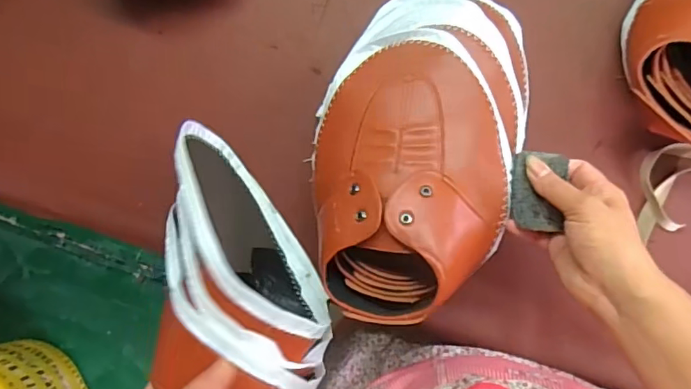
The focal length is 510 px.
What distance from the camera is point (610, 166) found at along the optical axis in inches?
20.86

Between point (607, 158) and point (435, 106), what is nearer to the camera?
point (435, 106)

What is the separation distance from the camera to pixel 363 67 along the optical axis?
18.70 inches

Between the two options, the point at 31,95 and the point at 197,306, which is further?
the point at 31,95

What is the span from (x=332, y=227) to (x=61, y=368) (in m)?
1.246

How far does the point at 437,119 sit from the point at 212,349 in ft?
0.850

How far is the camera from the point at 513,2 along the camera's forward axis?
548mm

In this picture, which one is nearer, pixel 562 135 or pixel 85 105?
pixel 562 135

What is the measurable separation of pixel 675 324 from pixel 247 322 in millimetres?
294

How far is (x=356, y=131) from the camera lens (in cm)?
46.4

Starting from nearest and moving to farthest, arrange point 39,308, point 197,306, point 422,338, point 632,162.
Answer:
point 197,306, point 632,162, point 422,338, point 39,308

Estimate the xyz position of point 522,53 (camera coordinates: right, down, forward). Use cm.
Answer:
(18.6, -14.8, 53.6)

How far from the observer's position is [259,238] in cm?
53.6

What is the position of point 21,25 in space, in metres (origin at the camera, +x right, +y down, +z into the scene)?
(-0.404, -0.210, 0.637)

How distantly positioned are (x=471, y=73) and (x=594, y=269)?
0.623ft

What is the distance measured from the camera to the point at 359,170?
45.0cm

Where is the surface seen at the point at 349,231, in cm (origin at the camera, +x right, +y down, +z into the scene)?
(0.4, 3.2, 43.3)

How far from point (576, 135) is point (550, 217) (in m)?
0.150

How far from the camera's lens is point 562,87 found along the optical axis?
54.3 centimetres

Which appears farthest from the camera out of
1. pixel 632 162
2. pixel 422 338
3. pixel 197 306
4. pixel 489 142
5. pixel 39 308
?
pixel 39 308

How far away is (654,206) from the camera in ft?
1.685

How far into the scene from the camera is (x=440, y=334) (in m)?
0.579

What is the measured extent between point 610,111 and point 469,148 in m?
0.200
